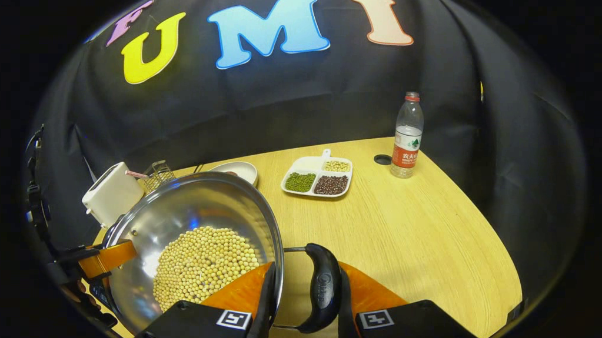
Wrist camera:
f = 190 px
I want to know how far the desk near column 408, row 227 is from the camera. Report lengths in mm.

288 millimetres.

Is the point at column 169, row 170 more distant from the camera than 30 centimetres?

Yes.

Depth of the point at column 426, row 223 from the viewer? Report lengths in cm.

28.6 centimetres.

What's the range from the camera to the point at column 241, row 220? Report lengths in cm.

20.8 centimetres.

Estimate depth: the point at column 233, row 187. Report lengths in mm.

201 millimetres.

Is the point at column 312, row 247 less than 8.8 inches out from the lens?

Yes.

